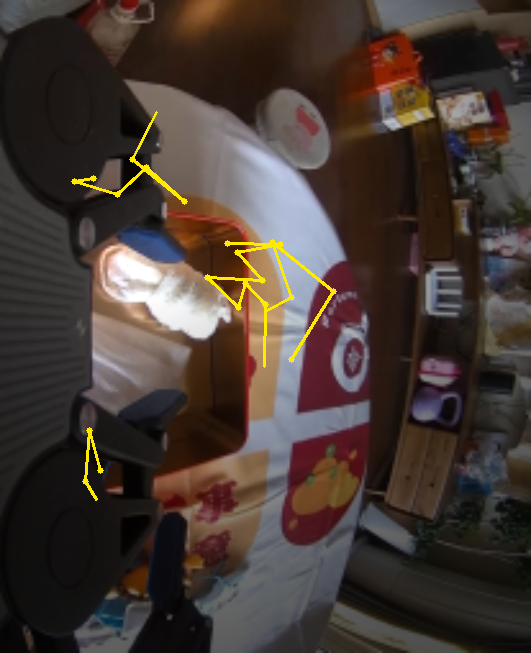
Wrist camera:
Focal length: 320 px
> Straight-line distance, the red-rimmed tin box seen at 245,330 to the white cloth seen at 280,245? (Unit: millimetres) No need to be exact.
140
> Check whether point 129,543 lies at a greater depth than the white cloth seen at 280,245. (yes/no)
no
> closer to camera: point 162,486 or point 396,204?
point 162,486
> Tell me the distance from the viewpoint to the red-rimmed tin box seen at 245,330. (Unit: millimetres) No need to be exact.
245
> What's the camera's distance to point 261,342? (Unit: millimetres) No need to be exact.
335
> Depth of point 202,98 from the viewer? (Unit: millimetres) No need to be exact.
813
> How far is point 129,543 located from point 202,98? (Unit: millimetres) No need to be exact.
1101
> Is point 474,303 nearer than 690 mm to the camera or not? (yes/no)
no
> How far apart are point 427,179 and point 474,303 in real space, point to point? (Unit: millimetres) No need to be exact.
709
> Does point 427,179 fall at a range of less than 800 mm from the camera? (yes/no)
no
